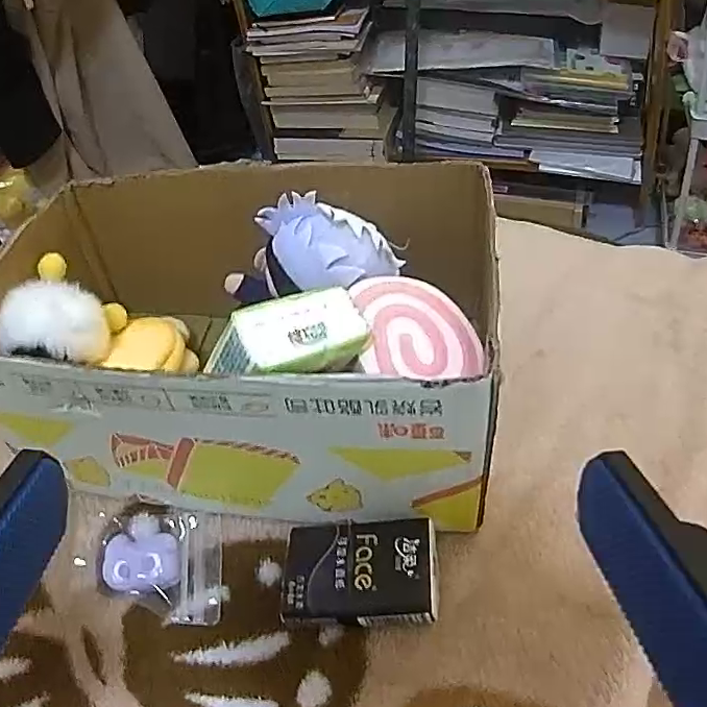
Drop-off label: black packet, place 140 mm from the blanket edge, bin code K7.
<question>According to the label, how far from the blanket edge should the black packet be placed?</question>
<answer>140 mm</answer>
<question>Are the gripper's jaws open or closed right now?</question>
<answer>The gripper is open.</answer>
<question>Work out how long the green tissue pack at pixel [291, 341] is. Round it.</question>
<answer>6 cm.</answer>
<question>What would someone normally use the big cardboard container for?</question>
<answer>Storing or carrying things</answer>
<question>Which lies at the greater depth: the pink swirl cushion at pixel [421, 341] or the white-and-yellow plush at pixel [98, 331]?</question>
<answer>The white-and-yellow plush.</answer>
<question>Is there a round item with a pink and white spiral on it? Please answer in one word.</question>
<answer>Yes</answer>
